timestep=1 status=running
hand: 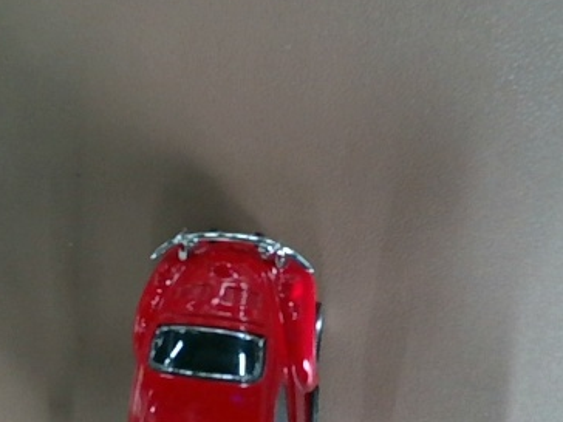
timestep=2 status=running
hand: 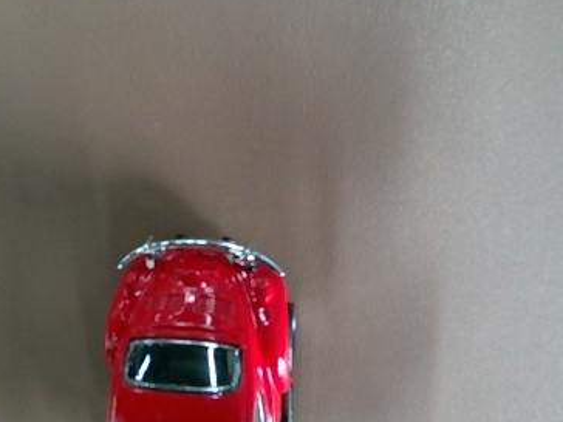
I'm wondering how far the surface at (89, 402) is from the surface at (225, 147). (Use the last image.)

Around 8.0 centimeters

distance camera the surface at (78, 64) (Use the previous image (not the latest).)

Around 15.1 centimeters

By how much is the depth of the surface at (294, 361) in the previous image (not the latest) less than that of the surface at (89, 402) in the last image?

2.7 centimeters

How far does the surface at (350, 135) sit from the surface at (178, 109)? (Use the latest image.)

Around 4.0 centimeters

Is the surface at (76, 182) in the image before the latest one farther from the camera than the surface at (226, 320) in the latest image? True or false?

True

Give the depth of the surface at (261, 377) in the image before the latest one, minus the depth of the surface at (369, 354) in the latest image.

-2.6 centimeters

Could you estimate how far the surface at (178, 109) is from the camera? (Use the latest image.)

Around 14.0 centimeters

